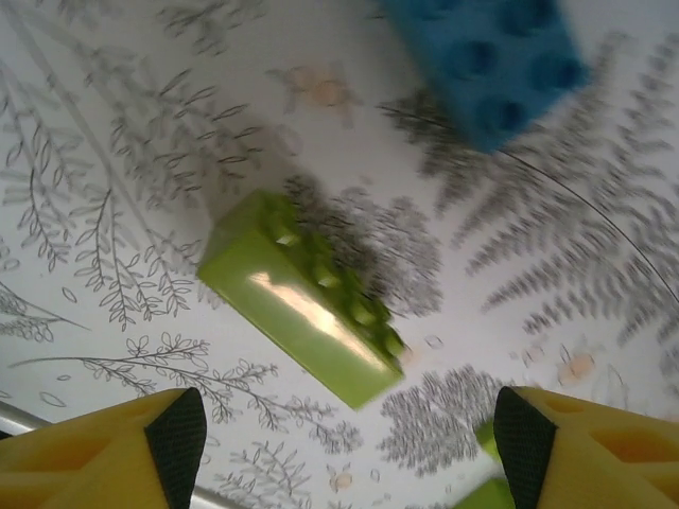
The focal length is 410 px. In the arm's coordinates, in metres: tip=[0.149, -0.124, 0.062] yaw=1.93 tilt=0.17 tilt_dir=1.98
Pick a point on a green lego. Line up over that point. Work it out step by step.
Green lego: at (274, 270)
Going straight down, the gripper lands at: (336, 348)
Offset right in the image ≈ -0.015 m
Offset up in the image ≈ 0.026 m
Image right, in the arm's axes = (cos(yaw), sin(yaw)) = (cos(1.93), sin(1.93)) = (-0.352, 0.936)
Image up, in the arm's axes = (-sin(yaw), cos(yaw)) = (-0.936, -0.352)
Move = offset right × image right + offset up × image up = -0.015 × (-0.352, 0.936) + 0.026 × (-0.936, -0.352) = (-0.019, -0.023) m
New position = tip + move = (0.149, -0.124) + (-0.019, -0.023) = (0.130, -0.147) m
Distance to move = √((-0.019)² + (-0.023)²) = 0.030 m
Already lined up (within 0.02 m)? 0.030 ≥ 0.02, so no
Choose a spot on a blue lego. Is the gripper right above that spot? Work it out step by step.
Blue lego: at (499, 60)
Going straight down, the gripper lands at: (336, 348)
Offset right in the image ≈ 0.043 m
Offset up in the image ≈ 0.071 m
Image right, in the arm's axes = (cos(yaw), sin(yaw)) = (cos(1.93), sin(1.93)) = (-0.352, 0.936)
Image up, in the arm's axes = (-sin(yaw), cos(yaw)) = (-0.936, -0.352)
Move = offset right × image right + offset up × image up = 0.043 × (-0.352, 0.936) + 0.071 × (-0.936, -0.352) = (-0.082, 0.015) m
New position = tip + move = (0.149, -0.124) + (-0.082, 0.015) = (0.067, -0.109) m
Distance to move = √((-0.082)² + 0.015²) = 0.083 m
Lined up (within 0.02 m)? 0.083 ≥ 0.02, so no
